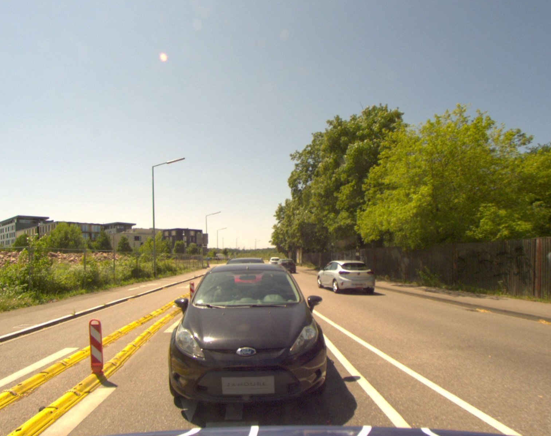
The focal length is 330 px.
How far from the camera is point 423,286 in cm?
1677

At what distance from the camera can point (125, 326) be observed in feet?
26.0

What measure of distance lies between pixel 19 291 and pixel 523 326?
15.1m

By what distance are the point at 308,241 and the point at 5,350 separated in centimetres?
2940

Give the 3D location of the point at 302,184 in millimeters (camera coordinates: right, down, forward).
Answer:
(2789, -3540, 36922)

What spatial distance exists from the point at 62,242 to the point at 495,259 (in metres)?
68.2

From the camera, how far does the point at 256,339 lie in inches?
128

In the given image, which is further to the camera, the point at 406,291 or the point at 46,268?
the point at 406,291

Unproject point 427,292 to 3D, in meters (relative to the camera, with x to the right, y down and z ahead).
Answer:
(6.65, 3.29, 14.75)

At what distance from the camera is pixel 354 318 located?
8946mm

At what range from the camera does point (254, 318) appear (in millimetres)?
3718

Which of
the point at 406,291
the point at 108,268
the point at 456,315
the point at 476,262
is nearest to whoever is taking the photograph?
the point at 456,315

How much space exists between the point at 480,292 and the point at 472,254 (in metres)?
1.76

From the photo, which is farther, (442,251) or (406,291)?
(442,251)

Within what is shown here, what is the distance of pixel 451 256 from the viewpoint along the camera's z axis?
15567 mm

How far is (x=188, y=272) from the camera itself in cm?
3381

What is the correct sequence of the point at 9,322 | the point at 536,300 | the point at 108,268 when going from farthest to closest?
the point at 108,268, the point at 536,300, the point at 9,322

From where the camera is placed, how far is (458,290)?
562 inches

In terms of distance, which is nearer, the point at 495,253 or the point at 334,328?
the point at 334,328

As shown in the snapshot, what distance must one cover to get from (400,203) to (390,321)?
29.2ft

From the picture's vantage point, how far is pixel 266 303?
15.7ft

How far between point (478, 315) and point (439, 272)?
646 cm

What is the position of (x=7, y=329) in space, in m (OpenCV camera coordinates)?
(-6.42, 2.64, 7.30)
